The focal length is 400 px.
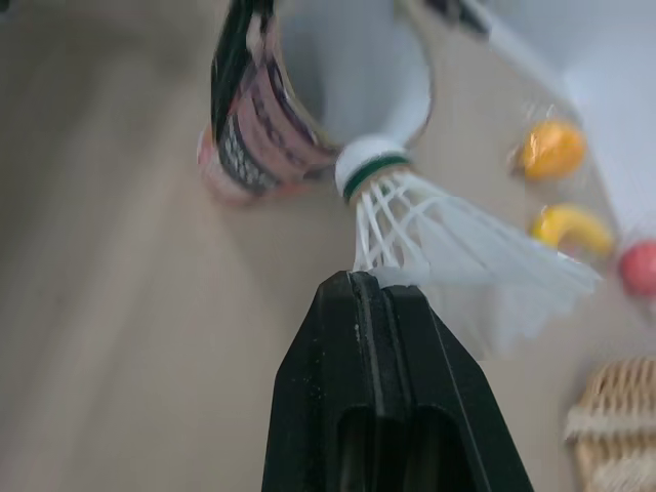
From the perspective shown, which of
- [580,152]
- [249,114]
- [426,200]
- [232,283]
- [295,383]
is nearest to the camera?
[295,383]

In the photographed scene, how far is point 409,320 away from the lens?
0.070m

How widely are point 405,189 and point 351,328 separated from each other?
5.7cm

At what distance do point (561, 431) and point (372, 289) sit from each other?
14.11 inches

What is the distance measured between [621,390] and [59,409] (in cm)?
43.3

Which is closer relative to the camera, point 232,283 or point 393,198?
point 393,198

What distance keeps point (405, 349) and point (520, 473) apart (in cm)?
2.2

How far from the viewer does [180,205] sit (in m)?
0.233

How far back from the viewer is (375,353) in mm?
64

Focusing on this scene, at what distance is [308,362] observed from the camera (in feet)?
0.215

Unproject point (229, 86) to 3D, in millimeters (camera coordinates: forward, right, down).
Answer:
(168, -42, -67)

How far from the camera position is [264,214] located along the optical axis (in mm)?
263

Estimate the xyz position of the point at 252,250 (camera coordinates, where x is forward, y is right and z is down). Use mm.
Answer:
(247, -47, 2)

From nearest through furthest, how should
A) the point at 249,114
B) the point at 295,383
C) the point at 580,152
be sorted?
the point at 295,383 → the point at 249,114 → the point at 580,152

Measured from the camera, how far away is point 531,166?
0.482m

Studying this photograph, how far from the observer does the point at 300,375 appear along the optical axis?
63 mm

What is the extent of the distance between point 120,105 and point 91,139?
3.2 cm

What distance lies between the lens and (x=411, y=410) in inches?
2.26

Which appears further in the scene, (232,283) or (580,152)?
(580,152)

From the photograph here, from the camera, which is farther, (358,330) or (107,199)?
(107,199)

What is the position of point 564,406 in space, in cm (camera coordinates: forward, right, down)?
(35.8, 21.1, 14.4)

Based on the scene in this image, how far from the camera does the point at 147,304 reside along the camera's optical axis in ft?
0.653

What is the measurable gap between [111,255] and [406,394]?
185 millimetres
